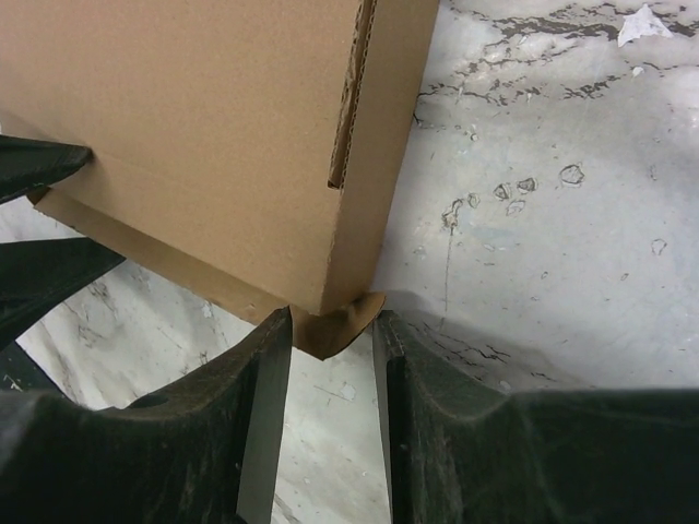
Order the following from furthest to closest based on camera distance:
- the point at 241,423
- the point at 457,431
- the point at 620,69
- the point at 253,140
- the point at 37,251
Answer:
the point at 37,251 > the point at 253,140 > the point at 620,69 > the point at 241,423 > the point at 457,431

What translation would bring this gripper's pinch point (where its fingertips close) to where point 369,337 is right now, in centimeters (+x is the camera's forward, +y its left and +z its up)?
(1.5, -1.4, -1.0)

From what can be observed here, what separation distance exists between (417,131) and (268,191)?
0.051m

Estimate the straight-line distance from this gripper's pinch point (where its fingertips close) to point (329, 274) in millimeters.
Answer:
26

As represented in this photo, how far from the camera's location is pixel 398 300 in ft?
0.506

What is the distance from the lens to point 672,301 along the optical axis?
11.2cm

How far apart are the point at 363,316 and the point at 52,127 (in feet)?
0.525

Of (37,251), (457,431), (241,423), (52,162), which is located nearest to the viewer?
(457,431)

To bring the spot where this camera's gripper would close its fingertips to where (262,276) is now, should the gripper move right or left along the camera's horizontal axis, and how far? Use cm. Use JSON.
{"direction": "left", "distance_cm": 2.2}

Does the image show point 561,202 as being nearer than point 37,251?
Yes

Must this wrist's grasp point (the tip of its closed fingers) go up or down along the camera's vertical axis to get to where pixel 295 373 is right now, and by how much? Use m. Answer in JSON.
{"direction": "down", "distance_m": 0.030}

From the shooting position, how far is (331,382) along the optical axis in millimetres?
179

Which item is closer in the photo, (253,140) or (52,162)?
(253,140)

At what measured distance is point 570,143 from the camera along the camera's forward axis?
116 millimetres

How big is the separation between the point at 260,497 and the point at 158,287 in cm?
16.3

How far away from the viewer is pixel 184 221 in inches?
6.08

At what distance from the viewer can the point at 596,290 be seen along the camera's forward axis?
12.1 cm

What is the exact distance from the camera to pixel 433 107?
0.437ft

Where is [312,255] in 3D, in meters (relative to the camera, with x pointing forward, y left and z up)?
(0.128, 0.012, 0.002)

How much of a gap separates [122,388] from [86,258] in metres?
0.106

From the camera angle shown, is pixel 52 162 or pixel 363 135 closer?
pixel 363 135

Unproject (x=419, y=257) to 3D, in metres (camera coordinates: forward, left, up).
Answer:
(0.146, -0.023, 0.002)

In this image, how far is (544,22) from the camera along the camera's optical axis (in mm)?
113

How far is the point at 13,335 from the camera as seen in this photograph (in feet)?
0.605

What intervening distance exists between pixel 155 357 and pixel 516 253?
0.204 m

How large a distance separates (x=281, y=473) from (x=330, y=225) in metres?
0.144

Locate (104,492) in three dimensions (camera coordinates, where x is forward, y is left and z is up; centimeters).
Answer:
(4.0, 2.3, -2.2)
